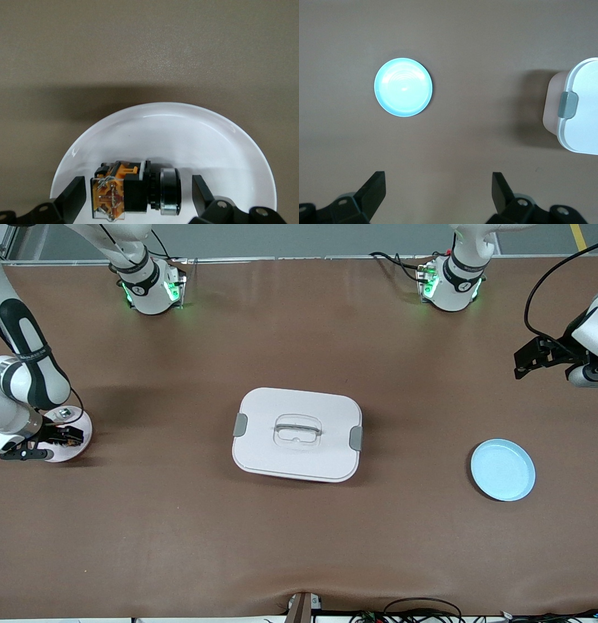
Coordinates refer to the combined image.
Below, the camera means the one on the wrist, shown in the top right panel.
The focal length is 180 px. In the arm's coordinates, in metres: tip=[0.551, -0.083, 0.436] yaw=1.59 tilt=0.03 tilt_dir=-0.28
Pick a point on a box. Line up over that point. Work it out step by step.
Box: pixel (579, 117)
Going straight down, the gripper lands at: (448, 116)
Gap right in the picture ≈ 0.325 m
Gap up in the picture ≈ 0.017 m
Picture right, in the arm's axes = (cos(yaw), sin(yaw)) = (cos(1.59), sin(1.59)) = (-0.019, 1.000)
Picture up, in the arm's axes = (-sin(yaw), cos(yaw)) = (-1.000, -0.019)
Move = gap right × picture right + gap up × picture up = 0.325 × (-0.019, 1.000) + 0.017 × (-1.000, -0.019) = (-0.023, 0.325) m
Target = tip + move = (0.551, -0.083) + (-0.023, 0.325) = (0.528, 0.242) m
Length of the move = √((-0.023)² + 0.325²) = 0.326 m
Lined up before moving (within 0.02 m)? 0.326 ≥ 0.02, so no
